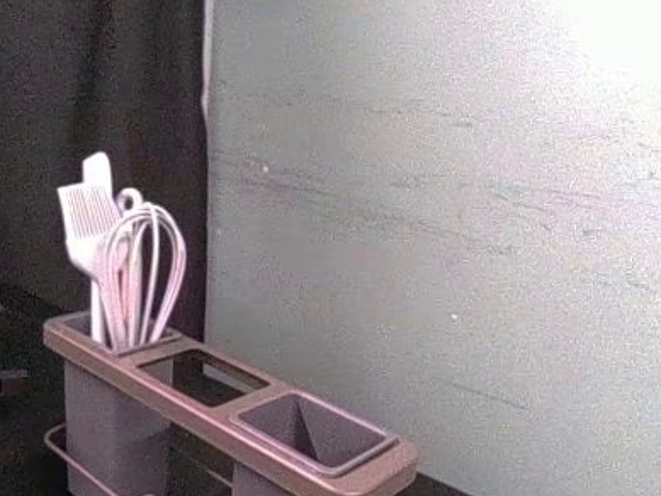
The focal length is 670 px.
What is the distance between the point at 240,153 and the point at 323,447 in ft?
2.422

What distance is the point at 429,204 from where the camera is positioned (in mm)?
863

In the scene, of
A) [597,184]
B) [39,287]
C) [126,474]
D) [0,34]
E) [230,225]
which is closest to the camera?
[126,474]

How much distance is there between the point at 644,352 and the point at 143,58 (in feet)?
2.462

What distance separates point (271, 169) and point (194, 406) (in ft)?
2.305

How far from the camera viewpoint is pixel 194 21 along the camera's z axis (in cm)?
98.3

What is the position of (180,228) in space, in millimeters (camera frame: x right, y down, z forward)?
(-236, -31, 1041)

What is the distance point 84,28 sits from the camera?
91.1cm

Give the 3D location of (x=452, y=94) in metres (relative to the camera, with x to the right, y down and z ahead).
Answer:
(0.141, -0.180, 0.825)

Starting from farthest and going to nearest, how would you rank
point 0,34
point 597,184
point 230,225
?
point 230,225
point 0,34
point 597,184

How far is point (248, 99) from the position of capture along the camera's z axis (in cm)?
99.3

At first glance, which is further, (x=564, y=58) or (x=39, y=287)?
(x=39, y=287)

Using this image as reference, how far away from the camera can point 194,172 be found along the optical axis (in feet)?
3.373

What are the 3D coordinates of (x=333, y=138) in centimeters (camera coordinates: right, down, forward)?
(0.2, -14.7, 92.3)

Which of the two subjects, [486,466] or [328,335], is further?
[328,335]

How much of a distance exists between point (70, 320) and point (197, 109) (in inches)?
26.20

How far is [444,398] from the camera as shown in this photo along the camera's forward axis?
89.1 cm

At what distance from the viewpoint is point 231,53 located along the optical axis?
0.998 metres

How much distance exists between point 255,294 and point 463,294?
0.339 m

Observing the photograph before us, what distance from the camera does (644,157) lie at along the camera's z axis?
28.60 inches

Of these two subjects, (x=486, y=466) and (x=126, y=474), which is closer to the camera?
(x=126, y=474)

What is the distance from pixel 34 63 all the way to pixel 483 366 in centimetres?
71.0

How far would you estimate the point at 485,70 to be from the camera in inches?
31.54
